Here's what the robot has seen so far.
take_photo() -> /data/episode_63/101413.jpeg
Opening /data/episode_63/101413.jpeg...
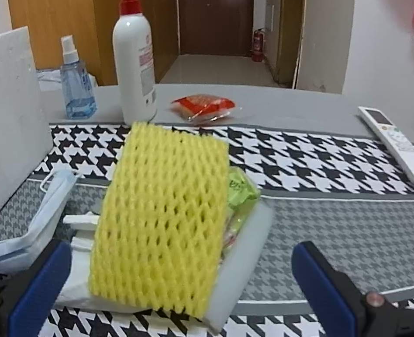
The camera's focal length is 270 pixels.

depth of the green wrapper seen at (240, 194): 18.1 cm
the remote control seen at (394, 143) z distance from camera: 29.2 cm
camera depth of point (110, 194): 14.6 cm
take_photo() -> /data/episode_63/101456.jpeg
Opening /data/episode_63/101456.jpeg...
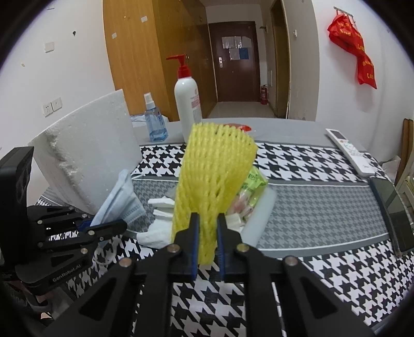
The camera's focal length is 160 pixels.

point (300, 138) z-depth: 31.8 cm
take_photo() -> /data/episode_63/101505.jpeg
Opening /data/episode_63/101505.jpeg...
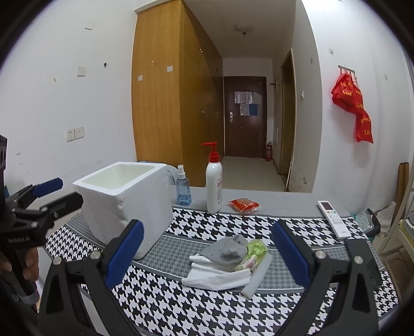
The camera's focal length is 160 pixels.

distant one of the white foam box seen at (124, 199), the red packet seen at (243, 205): the red packet
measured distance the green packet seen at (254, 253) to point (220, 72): 357.4 cm
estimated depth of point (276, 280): 22.2 cm
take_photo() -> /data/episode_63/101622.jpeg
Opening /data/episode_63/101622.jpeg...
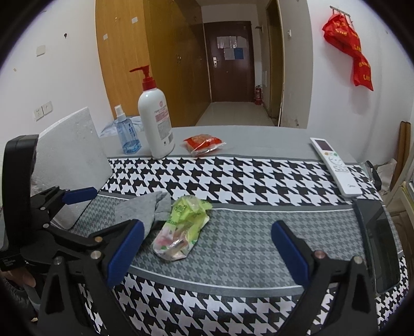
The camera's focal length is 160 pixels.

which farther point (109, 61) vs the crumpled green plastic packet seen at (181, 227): point (109, 61)
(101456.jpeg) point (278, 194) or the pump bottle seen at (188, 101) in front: point (278, 194)
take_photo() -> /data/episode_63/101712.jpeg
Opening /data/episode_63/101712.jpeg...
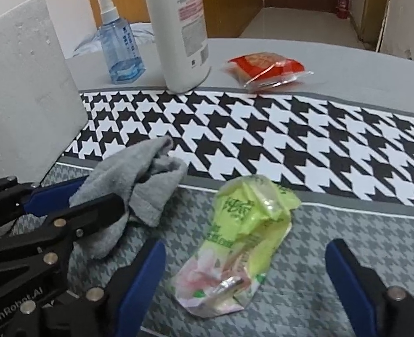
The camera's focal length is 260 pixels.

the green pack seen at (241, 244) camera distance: 11.5 cm
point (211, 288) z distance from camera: 11.1 cm
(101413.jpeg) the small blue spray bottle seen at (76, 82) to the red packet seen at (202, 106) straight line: 18.6 cm
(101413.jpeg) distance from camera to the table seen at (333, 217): 21.8 cm
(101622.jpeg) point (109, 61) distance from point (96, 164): 146.5 cm
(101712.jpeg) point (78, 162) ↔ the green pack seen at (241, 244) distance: 18.8 cm
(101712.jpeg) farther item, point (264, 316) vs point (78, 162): point (78, 162)
